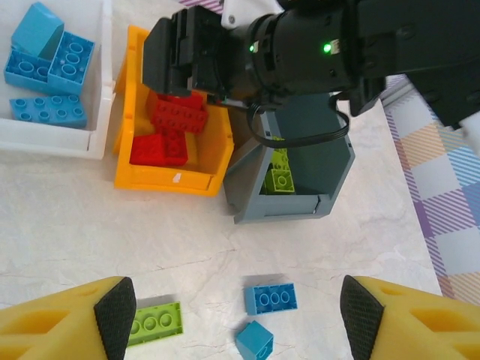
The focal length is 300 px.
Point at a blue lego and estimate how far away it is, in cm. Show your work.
Location: (271, 298)
Edge pixels: (268, 285), (272, 312)
Span in the image = sqrt((272 - 268)**2 + (312 - 285)**2) = 27 px
True span ~ 3.2 cm
Depth = focal length * true span / span in the image = 300 * 3.2 / 27 = 35.6 cm
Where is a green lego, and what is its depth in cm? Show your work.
Location: (155, 322)
Edge pixels: (149, 307), (157, 339)
Span in the image = sqrt((157 - 149)**2 + (339 - 307)**2) = 33 px
True span ~ 3.2 cm
Depth = focal length * true span / span in the image = 300 * 3.2 / 33 = 29.1 cm
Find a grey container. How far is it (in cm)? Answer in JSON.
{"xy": [289, 204], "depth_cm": 37.9}
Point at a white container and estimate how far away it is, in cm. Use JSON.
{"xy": [52, 141], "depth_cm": 27.8}
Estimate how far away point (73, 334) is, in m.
0.06
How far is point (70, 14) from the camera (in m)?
0.33
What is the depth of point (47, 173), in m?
0.30
